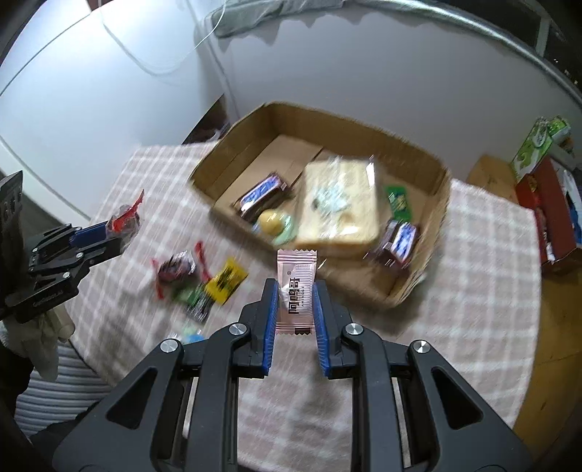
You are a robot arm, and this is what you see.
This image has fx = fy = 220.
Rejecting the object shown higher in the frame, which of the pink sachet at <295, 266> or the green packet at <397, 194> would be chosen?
The pink sachet
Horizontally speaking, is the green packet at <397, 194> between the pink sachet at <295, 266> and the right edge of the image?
Yes
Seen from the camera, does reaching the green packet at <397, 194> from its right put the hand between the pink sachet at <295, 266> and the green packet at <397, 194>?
No
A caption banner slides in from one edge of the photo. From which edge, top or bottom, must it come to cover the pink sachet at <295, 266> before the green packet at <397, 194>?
Bottom
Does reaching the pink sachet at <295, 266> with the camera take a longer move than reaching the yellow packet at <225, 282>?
No
